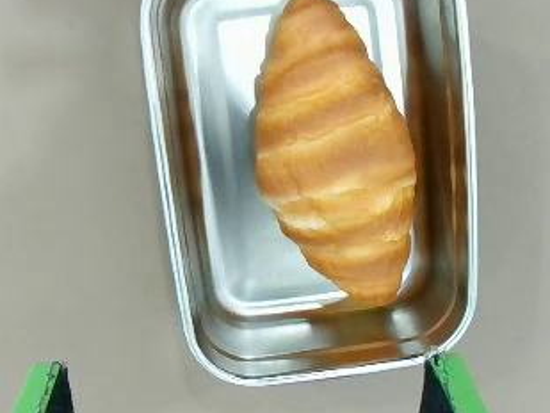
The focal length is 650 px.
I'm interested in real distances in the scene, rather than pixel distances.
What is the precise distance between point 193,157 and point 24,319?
0.422 ft

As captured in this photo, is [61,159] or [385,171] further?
[61,159]

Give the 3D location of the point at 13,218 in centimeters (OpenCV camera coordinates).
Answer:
(-13.0, 0.6, 30.4)

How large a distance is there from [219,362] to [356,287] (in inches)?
2.81

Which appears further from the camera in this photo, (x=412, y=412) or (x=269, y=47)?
(x=412, y=412)

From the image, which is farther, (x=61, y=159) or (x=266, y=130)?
(x=61, y=159)

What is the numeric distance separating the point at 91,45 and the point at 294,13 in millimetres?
96

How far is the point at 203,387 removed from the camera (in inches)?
13.22

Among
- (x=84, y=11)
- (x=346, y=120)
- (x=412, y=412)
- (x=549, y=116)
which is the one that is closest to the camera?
(x=346, y=120)

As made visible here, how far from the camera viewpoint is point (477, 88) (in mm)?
303

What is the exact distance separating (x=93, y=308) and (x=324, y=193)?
14.0 centimetres

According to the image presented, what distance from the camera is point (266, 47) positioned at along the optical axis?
0.288 m

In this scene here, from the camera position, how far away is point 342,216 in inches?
10.56

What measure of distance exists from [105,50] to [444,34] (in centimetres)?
15.2

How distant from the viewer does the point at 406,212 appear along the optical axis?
27.9 cm

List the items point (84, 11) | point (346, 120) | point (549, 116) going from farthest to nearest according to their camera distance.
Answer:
1. point (549, 116)
2. point (84, 11)
3. point (346, 120)

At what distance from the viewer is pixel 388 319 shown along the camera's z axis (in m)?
0.312

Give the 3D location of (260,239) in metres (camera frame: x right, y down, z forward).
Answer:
(-0.007, 0.016, 0.314)

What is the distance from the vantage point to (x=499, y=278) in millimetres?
332

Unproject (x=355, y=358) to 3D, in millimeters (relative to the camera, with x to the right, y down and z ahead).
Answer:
(37, 69, 287)

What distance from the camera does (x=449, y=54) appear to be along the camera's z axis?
25.5cm

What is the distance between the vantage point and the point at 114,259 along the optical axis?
314mm
